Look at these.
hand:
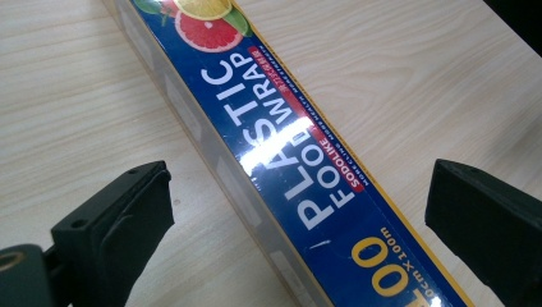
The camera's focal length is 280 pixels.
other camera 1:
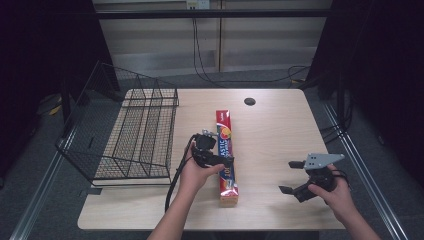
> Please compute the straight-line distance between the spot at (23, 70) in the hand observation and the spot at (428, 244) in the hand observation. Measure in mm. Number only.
266
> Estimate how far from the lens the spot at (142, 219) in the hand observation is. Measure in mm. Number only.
76
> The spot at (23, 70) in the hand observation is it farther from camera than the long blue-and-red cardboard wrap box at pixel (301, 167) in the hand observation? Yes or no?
Yes
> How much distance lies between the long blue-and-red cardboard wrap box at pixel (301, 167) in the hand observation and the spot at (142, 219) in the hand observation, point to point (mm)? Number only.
63
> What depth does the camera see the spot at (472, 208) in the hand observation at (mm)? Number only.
73
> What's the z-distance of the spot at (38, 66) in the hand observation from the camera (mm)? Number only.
158
